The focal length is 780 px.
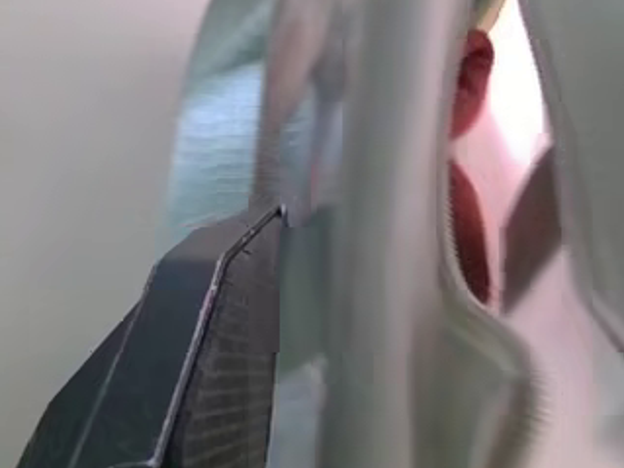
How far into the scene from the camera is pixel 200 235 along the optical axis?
0.08 meters

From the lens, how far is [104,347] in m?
0.07

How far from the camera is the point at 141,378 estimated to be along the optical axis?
66 millimetres

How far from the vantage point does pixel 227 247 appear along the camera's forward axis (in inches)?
3.15

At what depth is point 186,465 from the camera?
0.207 ft

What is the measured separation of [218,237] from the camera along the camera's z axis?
0.08 metres
